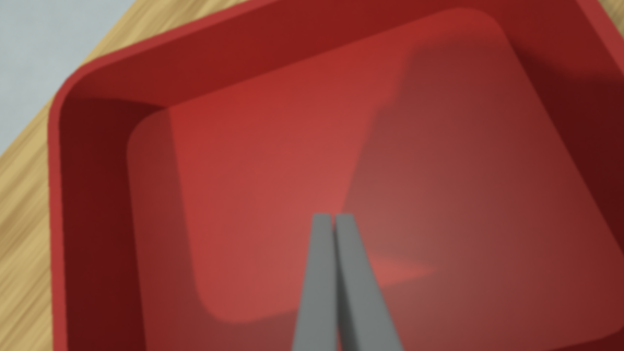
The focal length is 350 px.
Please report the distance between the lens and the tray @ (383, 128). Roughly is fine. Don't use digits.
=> fifteen centimetres
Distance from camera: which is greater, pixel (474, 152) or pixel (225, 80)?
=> pixel (225, 80)
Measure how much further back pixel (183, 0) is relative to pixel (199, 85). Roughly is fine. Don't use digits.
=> three centimetres
